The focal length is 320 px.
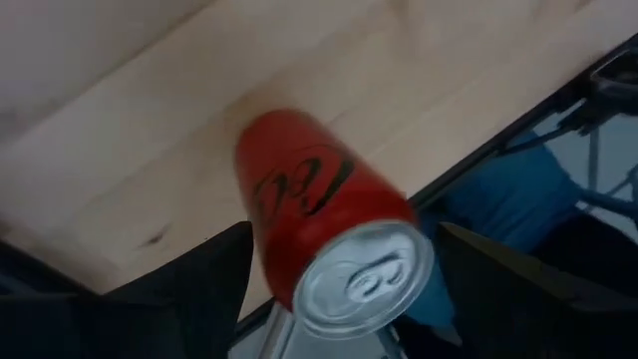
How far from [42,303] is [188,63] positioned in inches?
7.01

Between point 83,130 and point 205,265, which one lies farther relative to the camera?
point 83,130

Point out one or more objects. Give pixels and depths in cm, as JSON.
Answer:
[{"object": "red can", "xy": [319, 219], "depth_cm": 12.2}]

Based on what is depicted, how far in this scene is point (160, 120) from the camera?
0.642 feet

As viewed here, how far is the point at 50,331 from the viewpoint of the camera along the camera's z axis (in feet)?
0.119

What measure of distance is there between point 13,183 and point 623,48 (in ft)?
1.546

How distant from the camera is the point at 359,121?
9.53 inches

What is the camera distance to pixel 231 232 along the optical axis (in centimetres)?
9.2

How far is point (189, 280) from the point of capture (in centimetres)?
6.5

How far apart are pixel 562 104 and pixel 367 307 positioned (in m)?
0.277

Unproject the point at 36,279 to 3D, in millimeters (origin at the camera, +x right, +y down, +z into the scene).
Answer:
(-186, 63, 208)

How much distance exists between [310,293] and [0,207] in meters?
0.199

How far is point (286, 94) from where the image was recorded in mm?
214

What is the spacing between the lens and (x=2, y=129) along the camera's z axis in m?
0.172

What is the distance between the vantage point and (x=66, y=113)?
17.8 centimetres

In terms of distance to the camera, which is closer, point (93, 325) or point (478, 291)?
point (93, 325)

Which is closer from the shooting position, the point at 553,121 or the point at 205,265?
the point at 205,265

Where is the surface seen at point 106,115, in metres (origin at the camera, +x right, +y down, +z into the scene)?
(-0.124, -0.039, 0.185)
